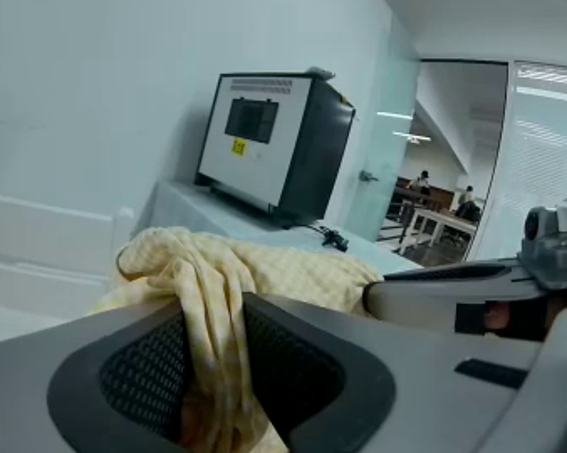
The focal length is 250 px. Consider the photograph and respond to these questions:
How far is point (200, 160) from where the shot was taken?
3.072ft

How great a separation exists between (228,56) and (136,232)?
3.038 ft

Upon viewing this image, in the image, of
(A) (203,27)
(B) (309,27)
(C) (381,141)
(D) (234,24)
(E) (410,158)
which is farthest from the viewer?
(E) (410,158)

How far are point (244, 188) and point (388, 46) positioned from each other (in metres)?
2.073

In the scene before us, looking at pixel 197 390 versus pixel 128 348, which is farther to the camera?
pixel 197 390

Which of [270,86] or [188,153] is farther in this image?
[188,153]

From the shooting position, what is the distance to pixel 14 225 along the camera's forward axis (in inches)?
8.70

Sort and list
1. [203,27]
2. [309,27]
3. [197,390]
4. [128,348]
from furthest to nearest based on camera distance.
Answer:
1. [309,27]
2. [203,27]
3. [197,390]
4. [128,348]

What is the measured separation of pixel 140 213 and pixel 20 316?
0.746 metres

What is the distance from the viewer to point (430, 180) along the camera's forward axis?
15.104ft

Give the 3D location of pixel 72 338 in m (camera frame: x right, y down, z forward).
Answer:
(-0.064, 0.040, 0.063)

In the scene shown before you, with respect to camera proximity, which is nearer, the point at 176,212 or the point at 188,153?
the point at 176,212

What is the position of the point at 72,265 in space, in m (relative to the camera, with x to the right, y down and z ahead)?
(-0.296, 0.073, 0.292)

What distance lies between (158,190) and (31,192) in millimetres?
523

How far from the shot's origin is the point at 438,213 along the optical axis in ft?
13.484

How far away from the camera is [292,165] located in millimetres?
728

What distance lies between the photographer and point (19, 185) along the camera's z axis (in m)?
0.595

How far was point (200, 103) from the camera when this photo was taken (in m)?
0.973

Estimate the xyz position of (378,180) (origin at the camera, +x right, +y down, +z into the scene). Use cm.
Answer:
(91.0, -41.1, 241.7)

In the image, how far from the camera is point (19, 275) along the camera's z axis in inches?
10.26

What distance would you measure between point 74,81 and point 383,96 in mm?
2257

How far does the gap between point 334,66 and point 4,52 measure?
1.764 metres

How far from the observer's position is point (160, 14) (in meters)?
0.682
